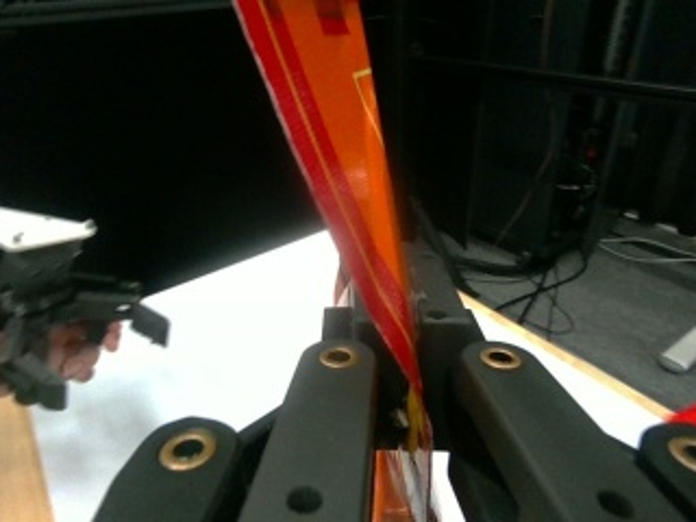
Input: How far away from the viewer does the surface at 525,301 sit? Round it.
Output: Approx. 169 cm
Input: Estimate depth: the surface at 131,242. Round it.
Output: Approx. 126 cm
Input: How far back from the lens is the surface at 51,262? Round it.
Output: Approx. 35 cm
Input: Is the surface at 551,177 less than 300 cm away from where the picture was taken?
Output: Yes
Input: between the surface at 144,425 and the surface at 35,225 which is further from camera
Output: The surface at 144,425
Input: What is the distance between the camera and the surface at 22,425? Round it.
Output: Approx. 50 cm
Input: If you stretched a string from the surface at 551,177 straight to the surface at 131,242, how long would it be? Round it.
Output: Approx. 131 cm
